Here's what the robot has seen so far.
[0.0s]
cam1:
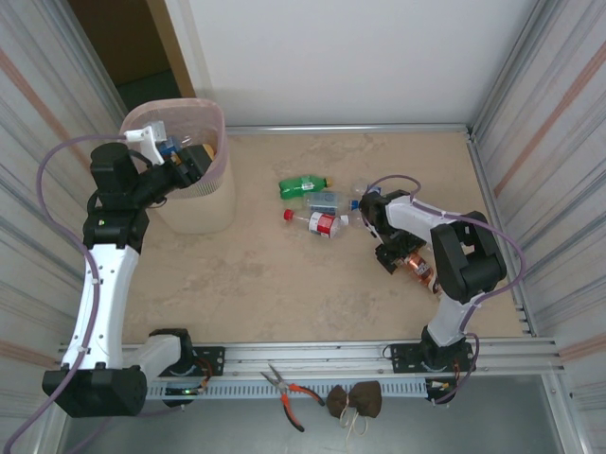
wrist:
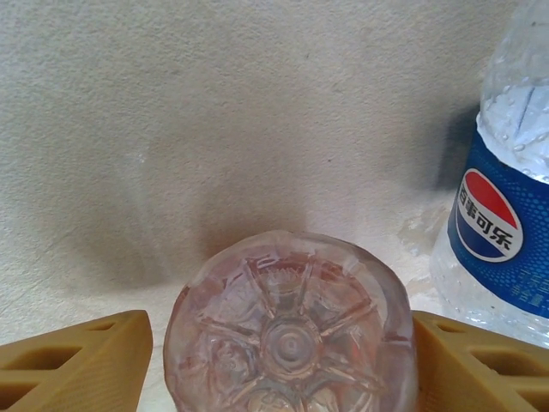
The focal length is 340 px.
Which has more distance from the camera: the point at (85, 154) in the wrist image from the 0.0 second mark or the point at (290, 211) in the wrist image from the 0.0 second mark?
the point at (290, 211) in the wrist image from the 0.0 second mark
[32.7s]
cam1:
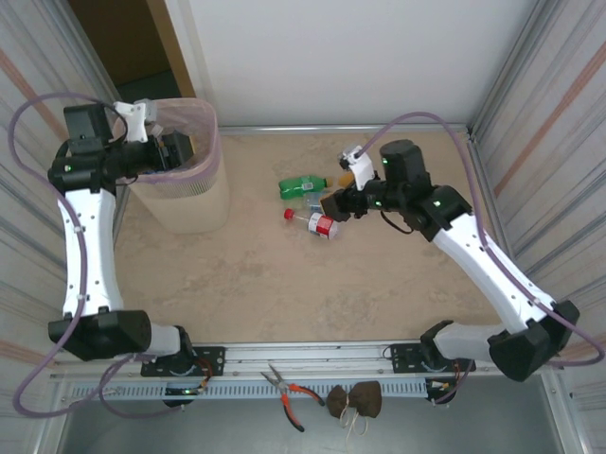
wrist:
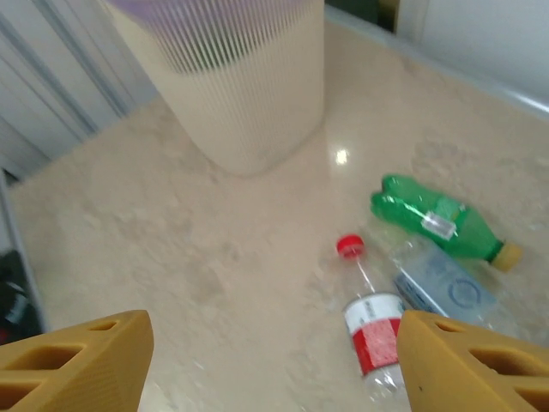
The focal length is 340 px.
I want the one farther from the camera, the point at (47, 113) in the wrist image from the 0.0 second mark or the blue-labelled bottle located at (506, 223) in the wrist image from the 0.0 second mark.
the blue-labelled bottle located at (506, 223) in the wrist image from the 0.0 second mark
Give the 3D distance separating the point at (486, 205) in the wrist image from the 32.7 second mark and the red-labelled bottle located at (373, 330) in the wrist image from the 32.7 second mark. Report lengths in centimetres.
24 centimeters
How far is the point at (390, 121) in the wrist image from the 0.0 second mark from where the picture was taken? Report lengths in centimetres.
9 centimeters
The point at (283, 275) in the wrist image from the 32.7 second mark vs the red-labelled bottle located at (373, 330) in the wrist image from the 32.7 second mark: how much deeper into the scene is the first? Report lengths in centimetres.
12 centimeters
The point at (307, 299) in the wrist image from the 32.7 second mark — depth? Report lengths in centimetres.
40 centimeters
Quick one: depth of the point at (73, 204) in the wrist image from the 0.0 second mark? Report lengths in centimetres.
8 centimeters
